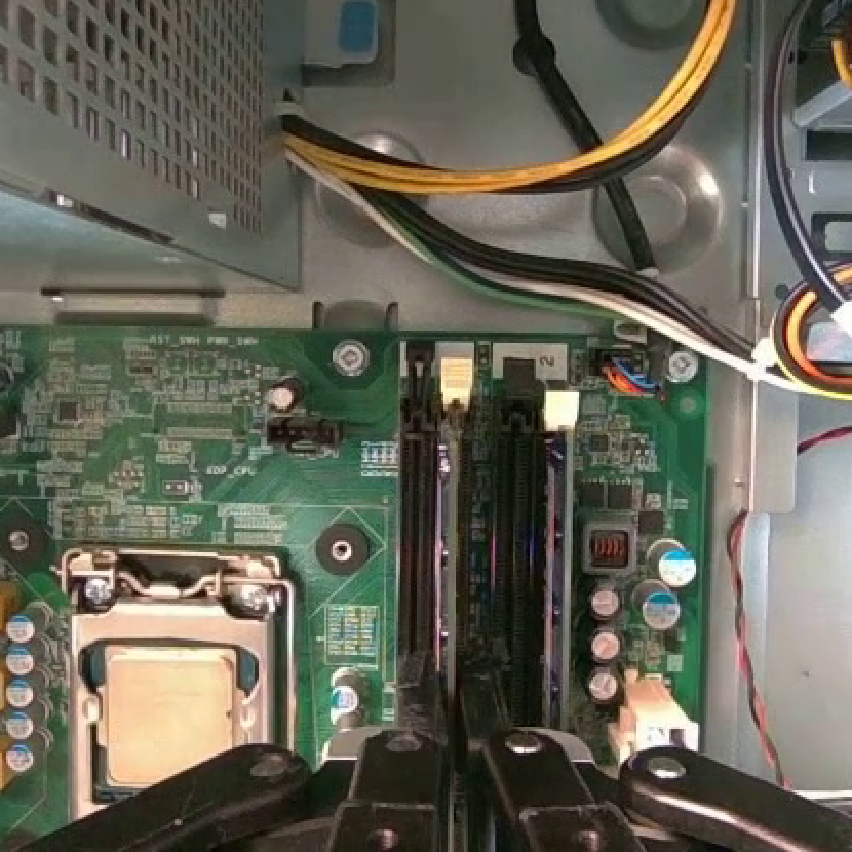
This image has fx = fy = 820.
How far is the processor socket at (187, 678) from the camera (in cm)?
18.4
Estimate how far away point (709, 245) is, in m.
0.187
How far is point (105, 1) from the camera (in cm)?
8.1
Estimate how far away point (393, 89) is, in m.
0.190
